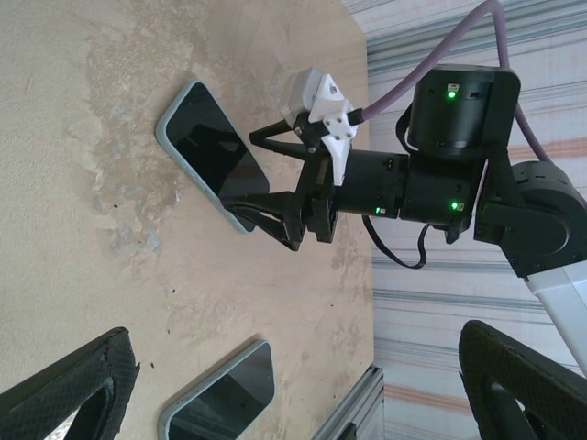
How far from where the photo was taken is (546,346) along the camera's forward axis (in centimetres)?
68.1

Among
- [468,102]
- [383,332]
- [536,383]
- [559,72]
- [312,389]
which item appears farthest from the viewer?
[383,332]

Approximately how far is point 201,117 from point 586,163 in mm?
702

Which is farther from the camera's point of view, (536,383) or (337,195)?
(337,195)

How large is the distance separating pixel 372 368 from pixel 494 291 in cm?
31.2

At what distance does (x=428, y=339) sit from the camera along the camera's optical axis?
785 millimetres

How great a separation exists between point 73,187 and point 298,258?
0.31m

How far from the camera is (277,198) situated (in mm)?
296

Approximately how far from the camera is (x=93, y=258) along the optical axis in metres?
0.24

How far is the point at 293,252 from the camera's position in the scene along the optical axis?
0.47m

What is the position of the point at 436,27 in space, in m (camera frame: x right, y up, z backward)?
(0.299, 0.390, -0.724)

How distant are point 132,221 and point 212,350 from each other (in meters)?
0.15

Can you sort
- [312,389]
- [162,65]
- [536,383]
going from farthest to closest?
1. [312,389]
2. [162,65]
3. [536,383]

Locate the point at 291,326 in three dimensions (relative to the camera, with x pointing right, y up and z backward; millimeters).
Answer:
(2, -142, -464)

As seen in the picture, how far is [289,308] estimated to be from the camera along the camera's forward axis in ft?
1.51

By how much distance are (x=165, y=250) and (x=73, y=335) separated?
88 mm

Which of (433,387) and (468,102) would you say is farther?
(433,387)

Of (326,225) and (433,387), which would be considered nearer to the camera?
(326,225)

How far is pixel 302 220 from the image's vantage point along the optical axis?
289mm

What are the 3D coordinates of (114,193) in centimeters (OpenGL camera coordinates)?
(-12.4, 1.7, -25.0)

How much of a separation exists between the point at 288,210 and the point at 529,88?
0.66 m

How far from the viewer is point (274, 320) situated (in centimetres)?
42.8

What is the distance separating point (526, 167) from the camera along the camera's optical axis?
28.1 cm
